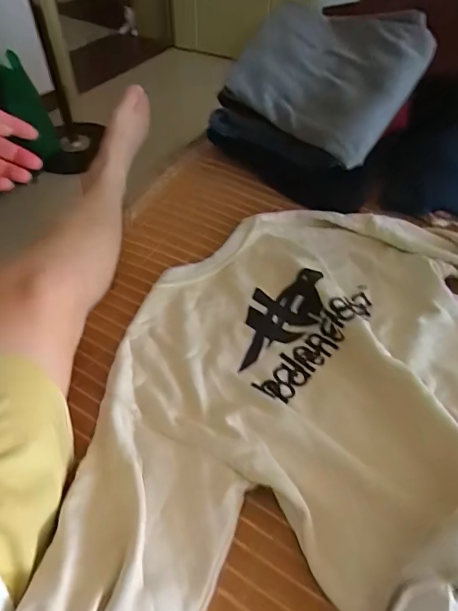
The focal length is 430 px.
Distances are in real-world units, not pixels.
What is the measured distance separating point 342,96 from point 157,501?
609 mm

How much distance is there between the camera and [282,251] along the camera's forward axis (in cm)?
67.6

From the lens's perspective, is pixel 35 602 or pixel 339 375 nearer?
pixel 35 602

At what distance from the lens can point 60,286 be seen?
1.608 ft

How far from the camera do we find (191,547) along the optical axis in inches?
16.18

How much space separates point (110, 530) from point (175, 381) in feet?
0.601

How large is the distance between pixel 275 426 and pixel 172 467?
0.121 metres

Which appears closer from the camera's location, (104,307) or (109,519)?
(109,519)

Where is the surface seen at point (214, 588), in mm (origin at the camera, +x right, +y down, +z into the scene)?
(-13, 262, 397)

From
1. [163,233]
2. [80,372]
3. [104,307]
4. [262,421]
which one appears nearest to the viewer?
[262,421]

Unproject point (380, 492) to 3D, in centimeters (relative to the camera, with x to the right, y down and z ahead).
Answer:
(15.6, 19.2, 44.1)

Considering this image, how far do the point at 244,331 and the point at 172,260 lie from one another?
0.175m

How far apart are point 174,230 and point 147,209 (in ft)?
0.225

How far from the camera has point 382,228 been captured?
25.53 inches

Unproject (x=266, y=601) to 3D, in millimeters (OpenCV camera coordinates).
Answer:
(36, 279, 404)

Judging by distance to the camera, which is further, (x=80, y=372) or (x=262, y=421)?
(x=80, y=372)

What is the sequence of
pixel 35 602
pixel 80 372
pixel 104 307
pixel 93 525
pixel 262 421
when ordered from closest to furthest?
pixel 35 602
pixel 93 525
pixel 262 421
pixel 80 372
pixel 104 307

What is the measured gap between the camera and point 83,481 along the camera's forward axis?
43.9cm

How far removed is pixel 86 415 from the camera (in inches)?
20.38

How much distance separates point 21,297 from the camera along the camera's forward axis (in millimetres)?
480

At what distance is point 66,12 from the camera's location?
221.2 cm

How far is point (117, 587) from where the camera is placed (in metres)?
0.358

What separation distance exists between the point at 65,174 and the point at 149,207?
954mm
